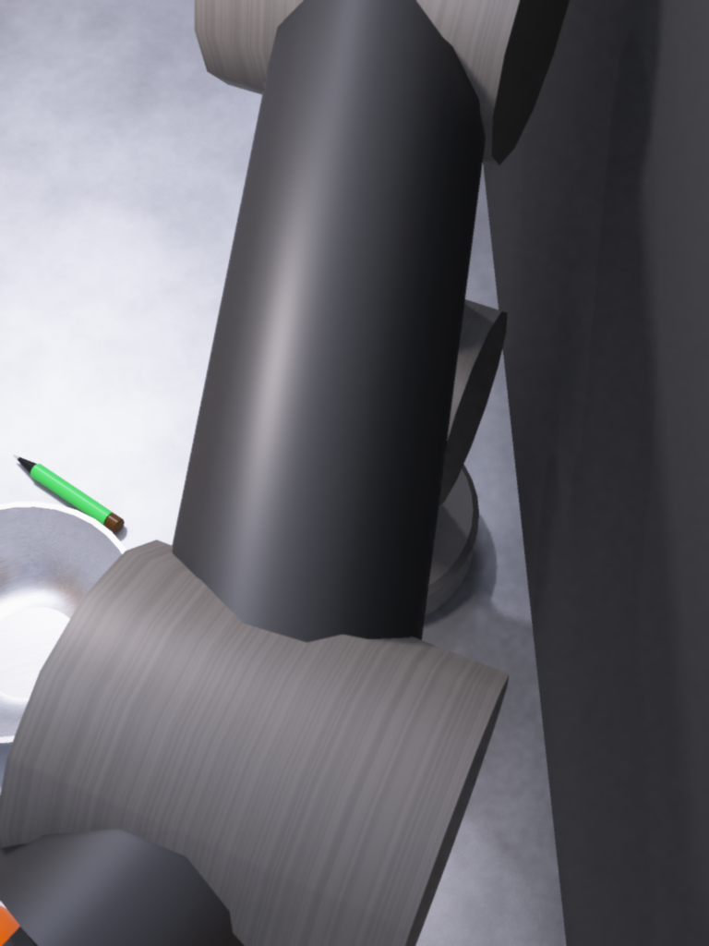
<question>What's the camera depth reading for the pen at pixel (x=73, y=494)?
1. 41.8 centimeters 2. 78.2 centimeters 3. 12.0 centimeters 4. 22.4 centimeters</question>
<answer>2. 78.2 centimeters</answer>
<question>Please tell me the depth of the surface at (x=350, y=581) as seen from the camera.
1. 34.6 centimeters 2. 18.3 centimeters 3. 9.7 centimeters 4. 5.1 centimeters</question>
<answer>1. 34.6 centimeters</answer>
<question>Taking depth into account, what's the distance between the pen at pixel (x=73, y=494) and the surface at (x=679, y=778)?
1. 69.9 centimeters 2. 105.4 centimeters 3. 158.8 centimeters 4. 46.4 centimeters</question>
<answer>4. 46.4 centimeters</answer>
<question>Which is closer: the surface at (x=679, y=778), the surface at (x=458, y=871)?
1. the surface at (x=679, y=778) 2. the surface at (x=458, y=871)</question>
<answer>1. the surface at (x=679, y=778)</answer>
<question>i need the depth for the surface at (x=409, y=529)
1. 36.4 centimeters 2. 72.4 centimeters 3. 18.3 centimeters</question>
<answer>1. 36.4 centimeters</answer>
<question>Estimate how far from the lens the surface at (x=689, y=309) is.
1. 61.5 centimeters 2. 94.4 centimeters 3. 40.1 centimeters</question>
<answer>3. 40.1 centimeters</answer>
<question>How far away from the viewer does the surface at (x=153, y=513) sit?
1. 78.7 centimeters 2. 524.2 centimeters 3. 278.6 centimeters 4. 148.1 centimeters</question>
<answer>1. 78.7 centimeters</answer>
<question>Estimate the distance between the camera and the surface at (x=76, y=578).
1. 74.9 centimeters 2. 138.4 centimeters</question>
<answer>1. 74.9 centimeters</answer>
